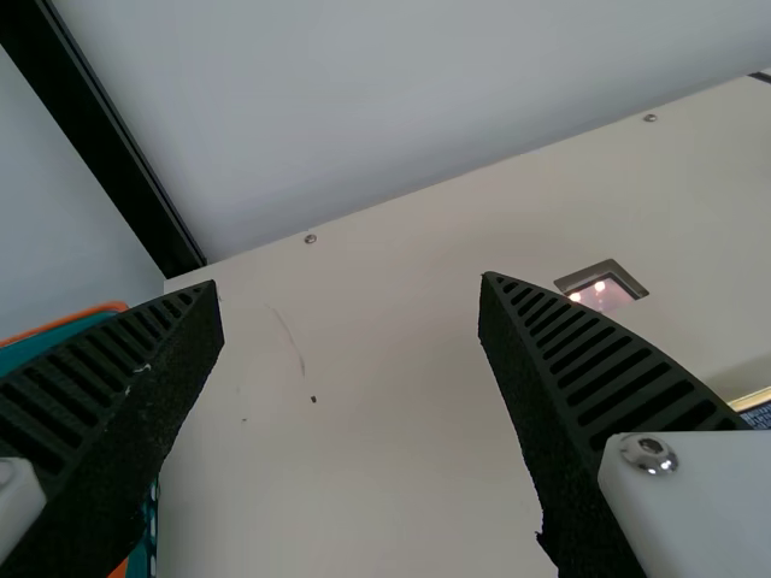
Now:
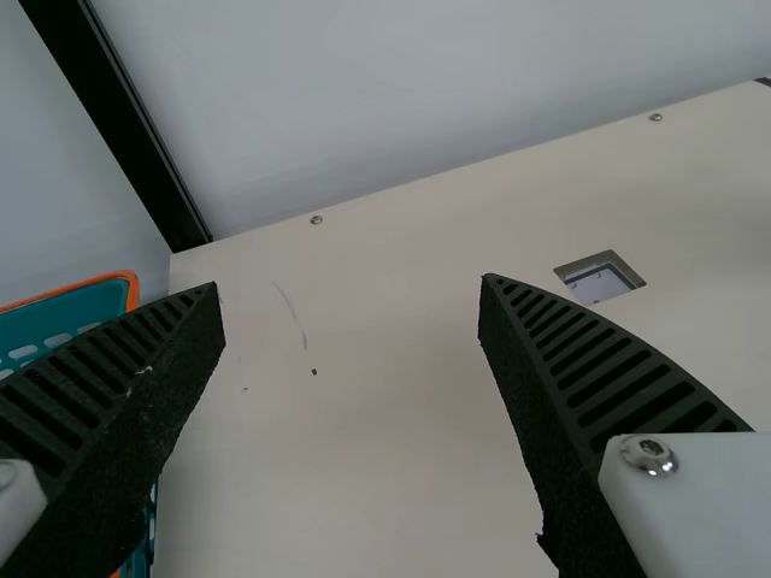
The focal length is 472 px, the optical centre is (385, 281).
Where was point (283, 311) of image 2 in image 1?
[279, 335]
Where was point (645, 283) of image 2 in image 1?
[648, 293]
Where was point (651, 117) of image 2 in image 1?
[645, 118]
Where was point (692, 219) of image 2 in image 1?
[692, 223]
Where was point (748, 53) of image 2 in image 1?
[741, 48]
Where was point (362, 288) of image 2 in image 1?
[358, 308]
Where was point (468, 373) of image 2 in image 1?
[470, 394]
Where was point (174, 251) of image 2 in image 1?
[167, 276]
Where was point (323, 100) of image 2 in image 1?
[311, 117]
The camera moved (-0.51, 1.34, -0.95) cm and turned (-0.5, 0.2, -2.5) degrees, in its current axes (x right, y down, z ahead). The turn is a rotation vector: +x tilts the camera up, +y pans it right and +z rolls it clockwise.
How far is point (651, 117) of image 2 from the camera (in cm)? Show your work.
In image 1: (645, 118)
Lens distortion: small
Corrected for the turn = (645, 118) rotated by (0.5, -0.2, 2.5) degrees = (651, 125)
Shift in y = 125 − 117 = 8 px, too small to triangulate
Depth by eye ≈ 56.5 cm
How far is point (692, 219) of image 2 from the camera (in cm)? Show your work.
In image 1: (692, 223)
Lens distortion: small
Corrected for the turn = (692, 223) rotated by (0.5, -0.2, 2.5) degrees = (692, 232)
Shift in y = 232 − 219 = 13 px
Pixels from centre = 232 − 281 = -49 px
Depth = (focal length × move down − pixels from centre × move ahead) / shift = (472 × 1.34 − (-49) × (-0.95)) / 13 = (632.48 − 46.55) / 13 = 585.93 / 13 = 45.1 cm
